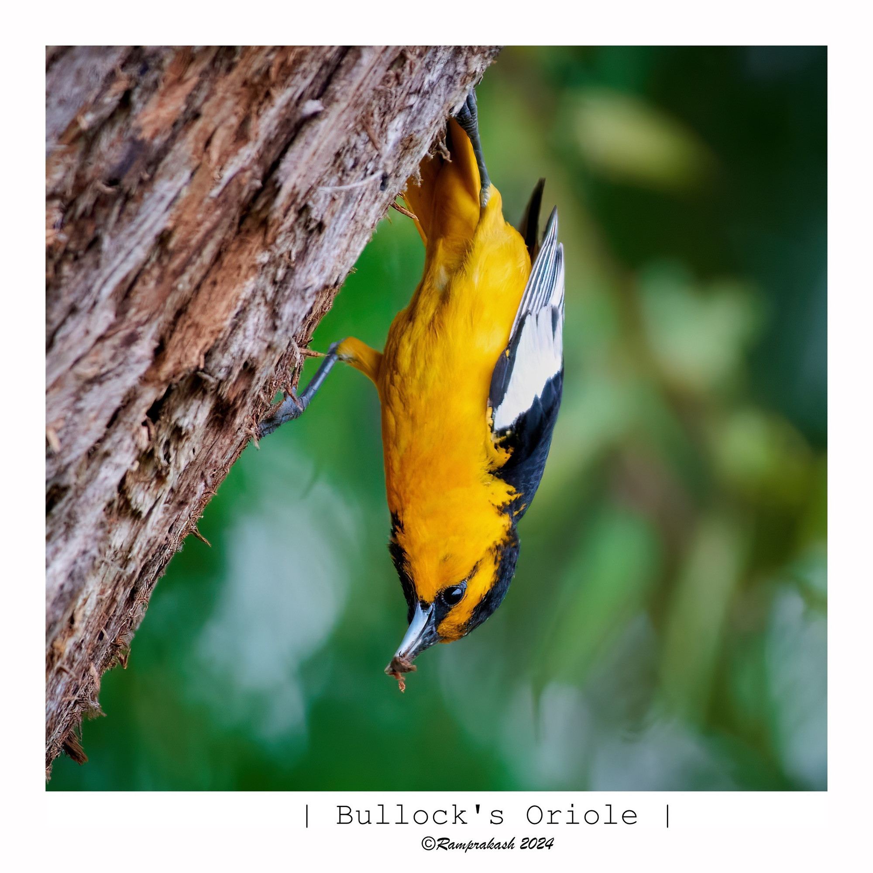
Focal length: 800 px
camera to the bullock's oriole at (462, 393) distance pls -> 19.5 centimetres
